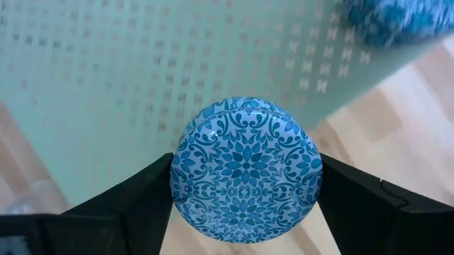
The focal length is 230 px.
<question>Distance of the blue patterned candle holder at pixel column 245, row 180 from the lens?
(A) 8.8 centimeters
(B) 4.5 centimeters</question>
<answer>A</answer>
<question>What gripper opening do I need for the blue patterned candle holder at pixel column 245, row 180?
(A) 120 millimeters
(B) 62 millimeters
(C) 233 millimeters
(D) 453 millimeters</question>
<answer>B</answer>
